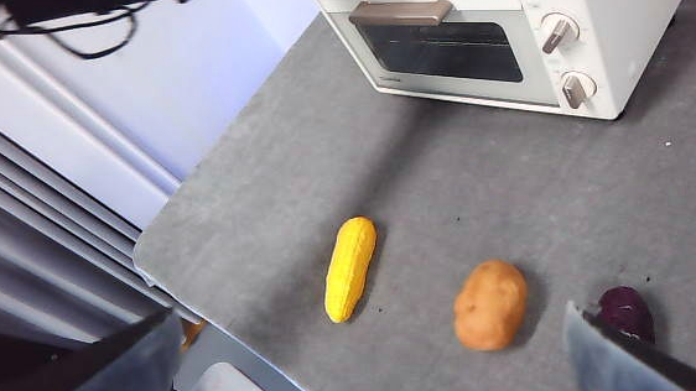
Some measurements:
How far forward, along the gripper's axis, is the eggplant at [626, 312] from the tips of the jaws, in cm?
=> 28.7 cm in the pointing direction.
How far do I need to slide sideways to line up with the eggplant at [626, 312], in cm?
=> 20.4 cm right, more or less.
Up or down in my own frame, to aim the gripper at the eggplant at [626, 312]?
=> It's down in the gripper's frame.
